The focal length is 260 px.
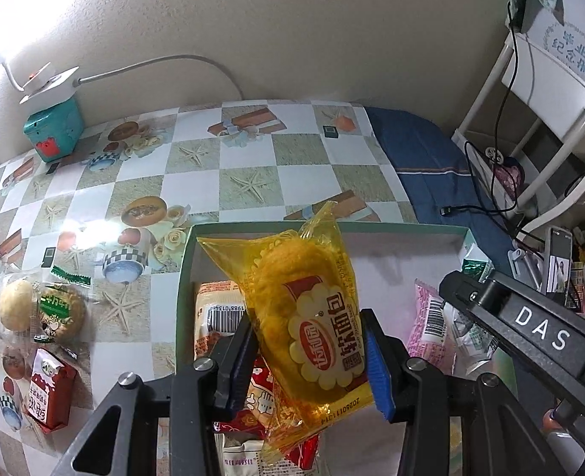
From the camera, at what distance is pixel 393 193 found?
0.299 metres

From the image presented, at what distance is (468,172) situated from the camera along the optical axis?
0.367 metres

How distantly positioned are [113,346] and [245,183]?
0.212 meters

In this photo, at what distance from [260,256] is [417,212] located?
25.1cm

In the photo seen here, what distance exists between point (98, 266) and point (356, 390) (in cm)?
24.9

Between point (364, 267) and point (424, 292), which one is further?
point (364, 267)

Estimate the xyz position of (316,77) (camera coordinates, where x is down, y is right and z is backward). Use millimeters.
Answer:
(-259, 35, -363)

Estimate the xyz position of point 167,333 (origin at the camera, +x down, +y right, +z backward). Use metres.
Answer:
(0.078, -0.104, -0.187)

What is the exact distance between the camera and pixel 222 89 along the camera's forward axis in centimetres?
34.8

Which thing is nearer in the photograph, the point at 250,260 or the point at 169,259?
the point at 250,260

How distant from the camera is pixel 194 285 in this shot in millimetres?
193

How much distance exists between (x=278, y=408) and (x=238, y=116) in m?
0.352

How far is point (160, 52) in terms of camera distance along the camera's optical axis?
0.266 m

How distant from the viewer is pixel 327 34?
30.0 cm

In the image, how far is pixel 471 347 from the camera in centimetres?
12.1

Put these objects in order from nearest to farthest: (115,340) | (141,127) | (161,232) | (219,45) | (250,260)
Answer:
(250,260), (115,340), (161,232), (219,45), (141,127)

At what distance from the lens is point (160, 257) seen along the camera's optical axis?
0.727 feet

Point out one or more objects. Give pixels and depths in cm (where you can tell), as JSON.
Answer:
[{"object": "yellow cake packet", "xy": [303, 309], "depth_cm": 9.8}, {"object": "checked tablecloth", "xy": [240, 161], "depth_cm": 29.8}, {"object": "green-rimmed box", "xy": [464, 235], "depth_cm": 25.8}, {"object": "red carton", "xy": [49, 390]}]
